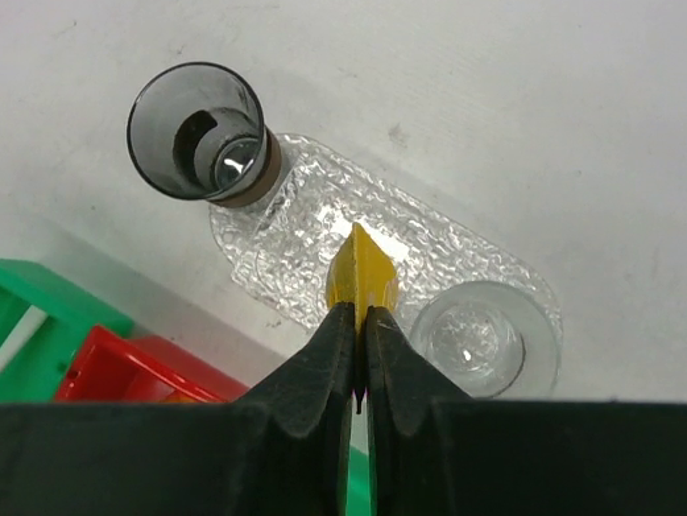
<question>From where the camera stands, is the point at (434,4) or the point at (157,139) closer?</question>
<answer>The point at (157,139).</answer>
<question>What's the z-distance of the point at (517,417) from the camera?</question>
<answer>3.3 cm.</answer>
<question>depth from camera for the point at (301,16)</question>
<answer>41.9 cm.</answer>
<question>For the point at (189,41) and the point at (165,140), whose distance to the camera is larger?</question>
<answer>The point at (189,41).</answer>
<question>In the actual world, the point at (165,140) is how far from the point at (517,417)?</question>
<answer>34.1 cm.</answer>
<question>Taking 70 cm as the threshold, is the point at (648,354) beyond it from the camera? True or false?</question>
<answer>False.</answer>
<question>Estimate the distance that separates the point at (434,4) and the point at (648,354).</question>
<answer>31.5 cm.</answer>
